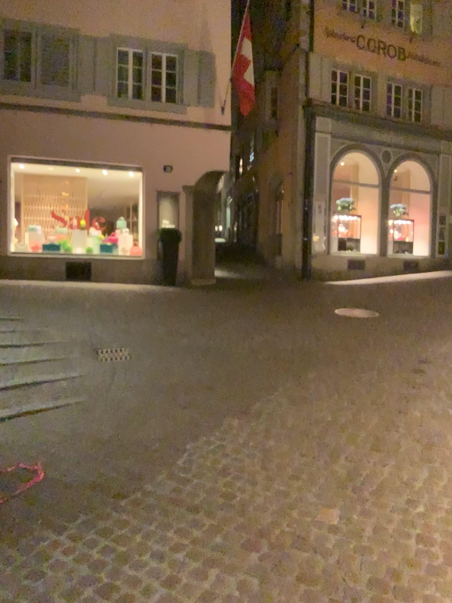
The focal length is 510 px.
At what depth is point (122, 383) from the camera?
4.78 meters

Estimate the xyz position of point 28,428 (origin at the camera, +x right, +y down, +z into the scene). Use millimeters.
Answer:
(-1473, 1001, 3787)

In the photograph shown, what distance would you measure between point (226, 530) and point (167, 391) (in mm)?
2126

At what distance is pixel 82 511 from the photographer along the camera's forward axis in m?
2.78

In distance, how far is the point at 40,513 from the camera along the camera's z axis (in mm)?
2760

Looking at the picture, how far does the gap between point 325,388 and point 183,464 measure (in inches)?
73.9

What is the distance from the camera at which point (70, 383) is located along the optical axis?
474 cm

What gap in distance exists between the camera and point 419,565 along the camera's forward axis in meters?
2.32

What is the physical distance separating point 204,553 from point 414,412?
7.84ft

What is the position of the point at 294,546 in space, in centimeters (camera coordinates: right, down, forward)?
(34, 123, 247)

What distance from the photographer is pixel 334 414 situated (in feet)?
13.6

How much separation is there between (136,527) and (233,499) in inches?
22.6

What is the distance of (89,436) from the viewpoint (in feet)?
12.2

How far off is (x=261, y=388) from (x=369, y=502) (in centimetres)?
198

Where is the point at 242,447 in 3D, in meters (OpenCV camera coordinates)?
(0.12, 1.08, 3.57)

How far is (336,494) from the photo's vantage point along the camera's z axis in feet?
9.61

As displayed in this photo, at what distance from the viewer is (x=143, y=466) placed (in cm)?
328
